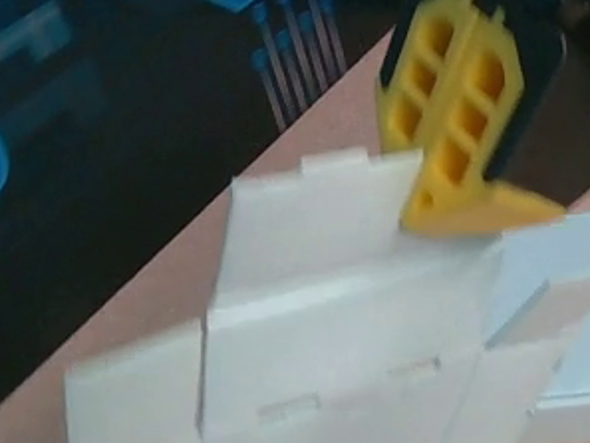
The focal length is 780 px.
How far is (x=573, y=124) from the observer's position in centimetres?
17.5

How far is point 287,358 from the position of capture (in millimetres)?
220

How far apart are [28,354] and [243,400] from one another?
42.9 centimetres

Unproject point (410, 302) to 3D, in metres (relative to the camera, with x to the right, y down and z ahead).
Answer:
(0.034, 0.024, 0.231)

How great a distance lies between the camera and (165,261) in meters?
0.67

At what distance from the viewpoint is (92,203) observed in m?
0.61

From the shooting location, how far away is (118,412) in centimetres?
20.0

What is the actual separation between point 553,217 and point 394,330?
6.1 cm

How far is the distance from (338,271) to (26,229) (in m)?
0.42

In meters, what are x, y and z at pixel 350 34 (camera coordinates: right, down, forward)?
(0.060, -0.202, 0.825)

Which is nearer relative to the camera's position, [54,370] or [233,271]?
[233,271]

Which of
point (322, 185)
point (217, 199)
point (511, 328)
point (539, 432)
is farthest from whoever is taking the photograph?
point (217, 199)

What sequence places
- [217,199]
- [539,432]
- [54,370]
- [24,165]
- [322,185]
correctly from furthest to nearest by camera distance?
[217,199] → [54,370] → [24,165] → [539,432] → [322,185]

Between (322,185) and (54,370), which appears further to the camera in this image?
(54,370)

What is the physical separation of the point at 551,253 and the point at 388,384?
297 millimetres

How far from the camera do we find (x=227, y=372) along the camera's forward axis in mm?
212

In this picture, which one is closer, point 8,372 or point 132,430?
point 132,430

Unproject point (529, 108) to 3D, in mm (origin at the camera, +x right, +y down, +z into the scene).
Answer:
(51, -25, 167)

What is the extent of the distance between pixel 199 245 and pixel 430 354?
0.45 meters

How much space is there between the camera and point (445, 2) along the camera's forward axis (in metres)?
0.18

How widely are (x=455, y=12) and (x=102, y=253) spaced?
499mm

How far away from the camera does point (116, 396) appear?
0.20 metres

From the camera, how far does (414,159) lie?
196mm
